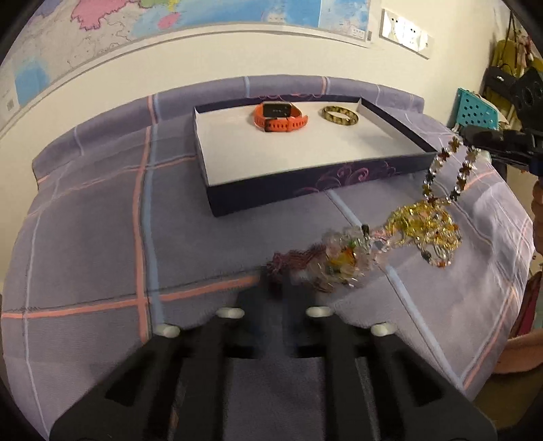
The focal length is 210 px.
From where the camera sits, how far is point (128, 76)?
0.23 meters

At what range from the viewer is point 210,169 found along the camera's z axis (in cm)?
19.6

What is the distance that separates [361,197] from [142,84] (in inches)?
15.02

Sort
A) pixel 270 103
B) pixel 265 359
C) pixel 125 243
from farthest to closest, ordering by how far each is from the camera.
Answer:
pixel 270 103 > pixel 125 243 > pixel 265 359

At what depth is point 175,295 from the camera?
117mm

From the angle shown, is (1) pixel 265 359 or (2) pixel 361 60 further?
(2) pixel 361 60

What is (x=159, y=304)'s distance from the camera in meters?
0.11

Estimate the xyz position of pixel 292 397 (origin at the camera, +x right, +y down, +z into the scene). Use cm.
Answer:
(1.1, 9.8, 8.3)

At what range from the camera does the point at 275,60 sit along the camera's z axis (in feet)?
1.02

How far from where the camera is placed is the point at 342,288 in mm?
128

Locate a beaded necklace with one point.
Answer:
[448,170]

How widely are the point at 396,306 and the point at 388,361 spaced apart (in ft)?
0.28

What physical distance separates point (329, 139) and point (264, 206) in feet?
0.47

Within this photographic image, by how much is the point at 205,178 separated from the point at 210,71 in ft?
0.91

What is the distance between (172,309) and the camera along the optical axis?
11.1 cm

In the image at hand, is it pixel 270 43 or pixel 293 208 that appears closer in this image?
pixel 293 208

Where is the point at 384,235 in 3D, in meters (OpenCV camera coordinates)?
(0.094, 0.013, 0.158)

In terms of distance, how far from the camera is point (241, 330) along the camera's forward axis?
70 millimetres
